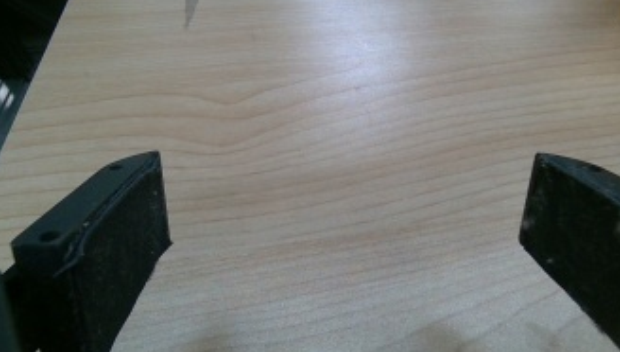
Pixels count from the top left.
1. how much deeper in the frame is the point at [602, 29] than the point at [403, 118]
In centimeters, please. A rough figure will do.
5
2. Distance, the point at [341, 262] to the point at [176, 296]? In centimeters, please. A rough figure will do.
5
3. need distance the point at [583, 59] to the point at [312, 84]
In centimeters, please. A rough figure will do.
14
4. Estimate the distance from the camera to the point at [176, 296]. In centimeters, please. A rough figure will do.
13
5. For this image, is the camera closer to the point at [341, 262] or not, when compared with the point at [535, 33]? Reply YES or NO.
YES.
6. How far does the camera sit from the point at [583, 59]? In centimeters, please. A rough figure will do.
21
